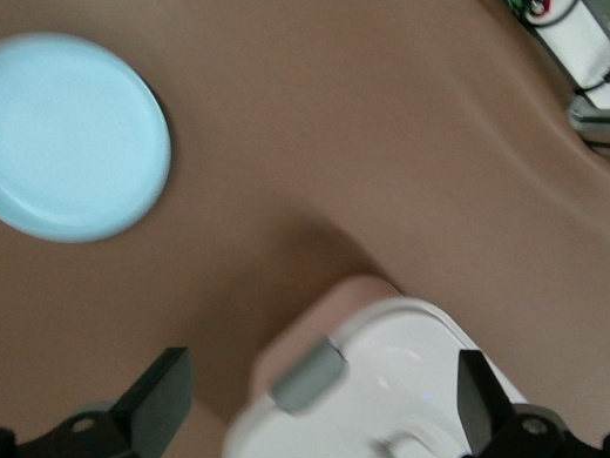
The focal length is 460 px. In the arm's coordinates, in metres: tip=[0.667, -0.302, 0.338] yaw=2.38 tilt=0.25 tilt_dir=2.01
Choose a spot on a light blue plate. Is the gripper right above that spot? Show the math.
Light blue plate: at (73, 145)
Where the gripper would land: (270, 207)
Gap right in the picture: about -0.184 m
Gap up in the picture: about 0.072 m
Picture right, in the arm's axes = (cos(yaw), sin(yaw)) = (cos(2.38), sin(2.38)) = (-0.724, 0.690)
Picture up, in the arm's axes = (-sin(yaw), cos(yaw)) = (-0.690, -0.724)
Move = gap right * picture right + gap up * picture up = -0.184 * (-0.724, 0.690) + 0.072 * (-0.690, -0.724) = (0.084, -0.179) m
Target = tip + move = (0.667, -0.302) + (0.084, -0.179) = (0.751, -0.481) m
Distance to move = sqrt(0.084^2 + (-0.179)^2) = 0.198 m
Lined up (within 0.02 m)? 0.198 >= 0.02, so no
